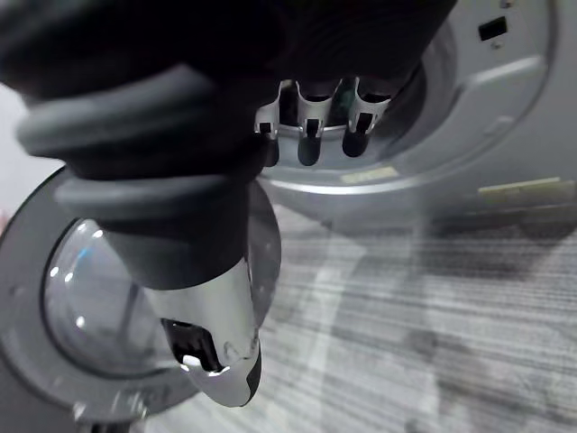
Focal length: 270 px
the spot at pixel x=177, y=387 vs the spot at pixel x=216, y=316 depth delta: 14.4 in.
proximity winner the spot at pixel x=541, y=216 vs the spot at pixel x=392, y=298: The spot at pixel x=541, y=216.
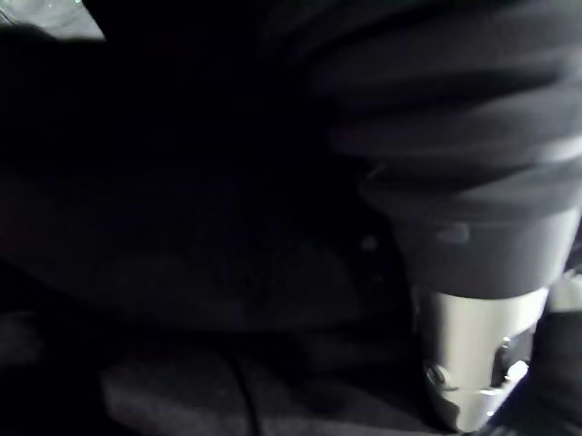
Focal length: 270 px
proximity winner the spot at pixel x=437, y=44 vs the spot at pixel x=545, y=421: The spot at pixel x=437, y=44.
